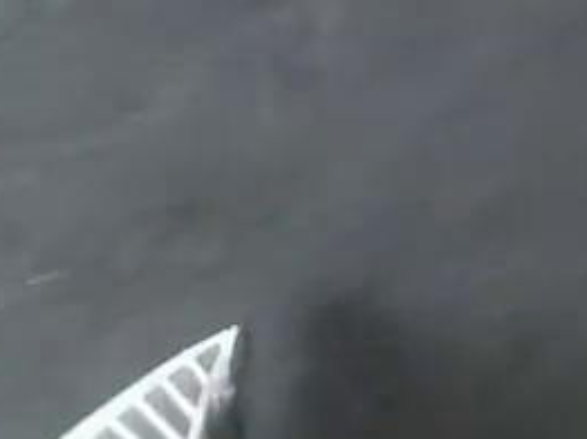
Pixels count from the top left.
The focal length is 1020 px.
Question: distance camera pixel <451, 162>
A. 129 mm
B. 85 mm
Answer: A

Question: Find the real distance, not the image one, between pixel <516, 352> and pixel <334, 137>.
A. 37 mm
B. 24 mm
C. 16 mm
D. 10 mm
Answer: A

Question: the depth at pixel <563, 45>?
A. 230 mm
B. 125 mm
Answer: B

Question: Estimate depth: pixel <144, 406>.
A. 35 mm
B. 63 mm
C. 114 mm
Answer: C

